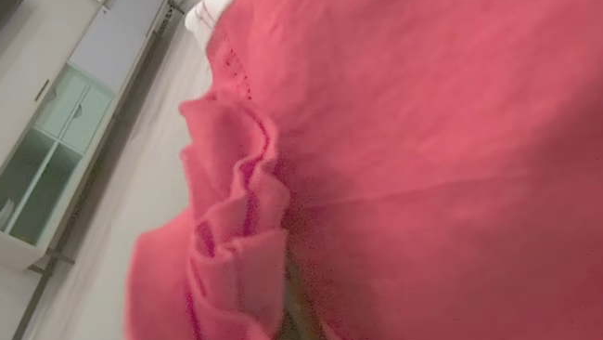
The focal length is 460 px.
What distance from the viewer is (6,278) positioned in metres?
2.032

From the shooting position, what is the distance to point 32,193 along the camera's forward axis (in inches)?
80.69

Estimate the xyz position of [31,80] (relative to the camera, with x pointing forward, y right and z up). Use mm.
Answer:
(2460, -1566, 525)

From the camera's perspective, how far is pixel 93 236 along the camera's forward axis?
1.997 metres

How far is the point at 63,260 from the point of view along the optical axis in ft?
6.639

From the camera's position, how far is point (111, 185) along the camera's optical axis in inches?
87.37

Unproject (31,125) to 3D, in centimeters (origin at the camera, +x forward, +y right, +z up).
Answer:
(209.8, -133.6, 22.1)

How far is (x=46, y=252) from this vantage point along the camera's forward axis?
198.4cm

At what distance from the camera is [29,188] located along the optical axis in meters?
2.049

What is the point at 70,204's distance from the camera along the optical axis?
2103 millimetres

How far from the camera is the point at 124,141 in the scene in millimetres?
2467

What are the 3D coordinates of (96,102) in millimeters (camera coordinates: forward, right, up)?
(2383, -1125, 372)
